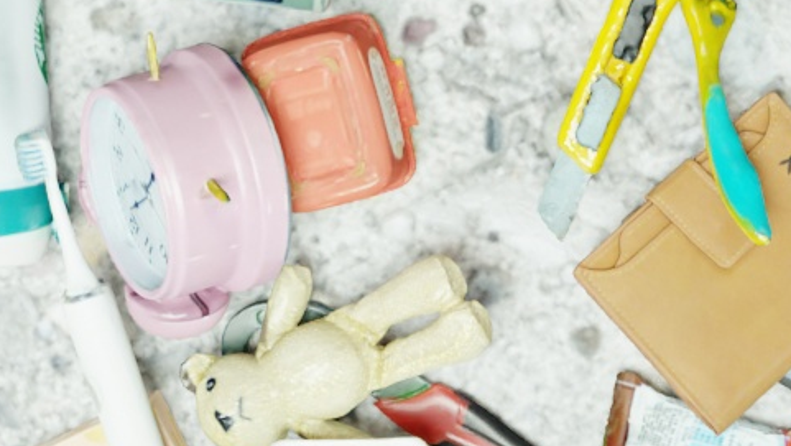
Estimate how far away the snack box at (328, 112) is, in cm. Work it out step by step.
Edge pixels: (309, 22), (367, 198)
Physical size ≈ 8.8 cm
Size in the image = √((367 − 309)² + (198 − 22)²) = 185 px
Focal length ≈ 1510 px
Distance = focal length × physical size / size in the image = 1510 × 8.8 / 185 = 71.8 cm
